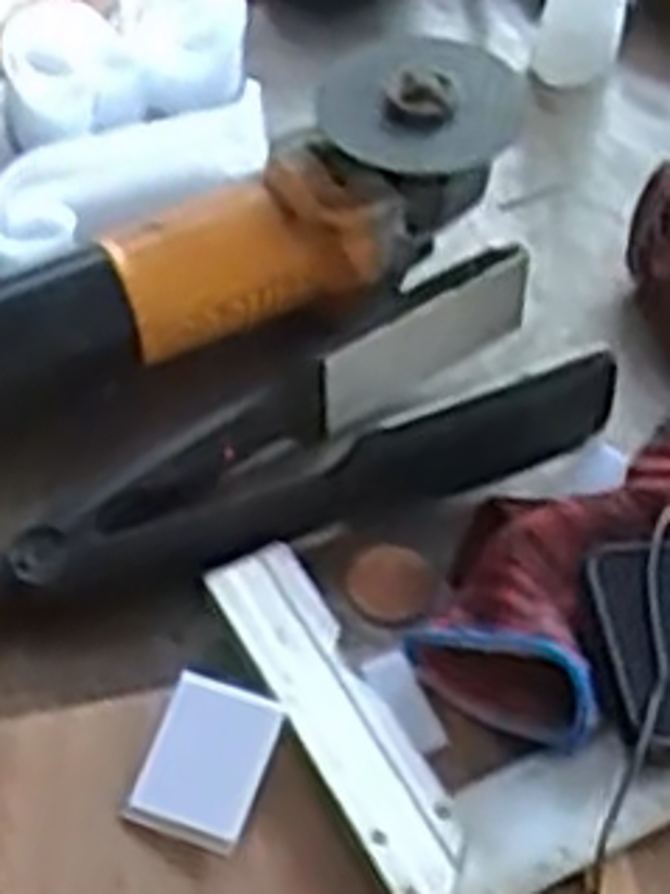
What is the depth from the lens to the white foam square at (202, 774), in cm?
59.0
